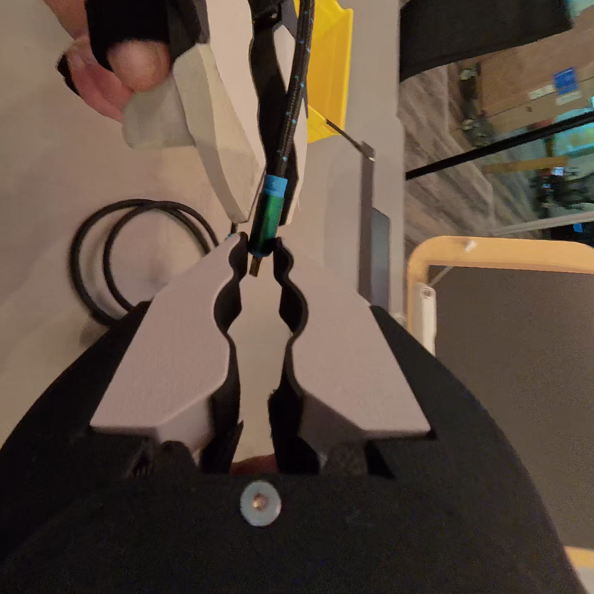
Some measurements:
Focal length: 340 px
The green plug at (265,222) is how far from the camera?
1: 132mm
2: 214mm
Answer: 1: 132mm
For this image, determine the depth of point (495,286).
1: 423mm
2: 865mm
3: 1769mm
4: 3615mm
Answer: 1: 423mm
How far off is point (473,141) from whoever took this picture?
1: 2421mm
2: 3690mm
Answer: 2: 3690mm
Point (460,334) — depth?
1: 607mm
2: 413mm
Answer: 2: 413mm
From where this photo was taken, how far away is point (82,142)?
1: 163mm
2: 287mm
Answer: 2: 287mm
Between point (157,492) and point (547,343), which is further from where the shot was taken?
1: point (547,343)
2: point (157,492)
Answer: 1: point (547,343)
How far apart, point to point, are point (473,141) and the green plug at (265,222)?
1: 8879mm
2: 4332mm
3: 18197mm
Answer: 2: 4332mm
